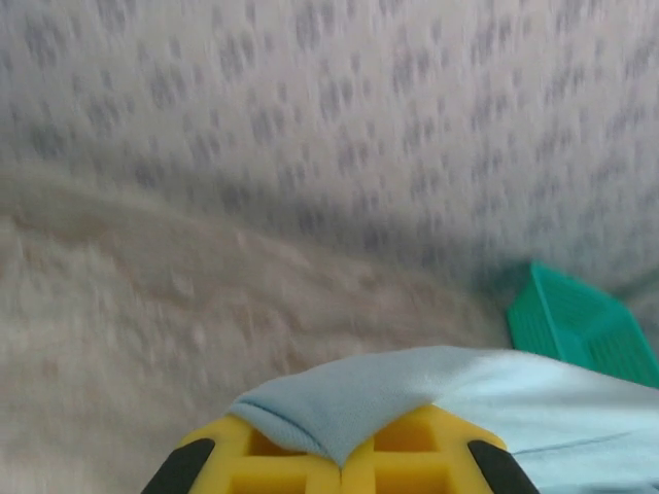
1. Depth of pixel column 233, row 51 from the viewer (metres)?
0.412 metres or so.
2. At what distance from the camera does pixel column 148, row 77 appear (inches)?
Roughly 16.8 inches from the viewpoint.
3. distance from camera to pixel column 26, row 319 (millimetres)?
Roughly 386 millimetres.
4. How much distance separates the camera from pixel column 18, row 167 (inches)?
The camera is 18.8 inches from pixel column 18, row 167.
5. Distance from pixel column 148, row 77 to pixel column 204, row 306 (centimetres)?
Just about 26.1 centimetres.
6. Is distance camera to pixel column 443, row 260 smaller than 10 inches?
No
